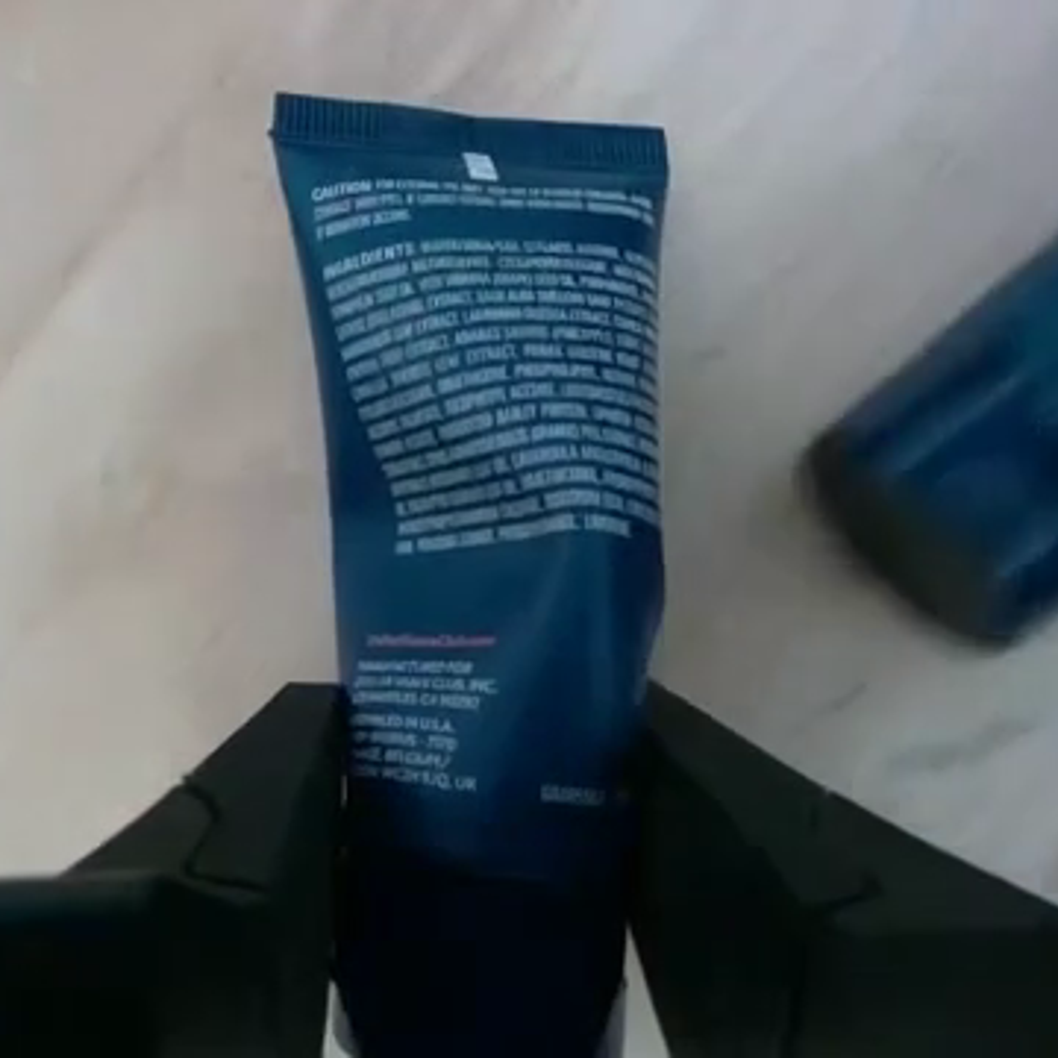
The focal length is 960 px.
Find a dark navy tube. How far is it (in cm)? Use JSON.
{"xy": [492, 474], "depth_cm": 8.6}
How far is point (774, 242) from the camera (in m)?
0.12
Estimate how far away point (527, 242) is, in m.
0.09
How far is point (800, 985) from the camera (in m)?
0.06
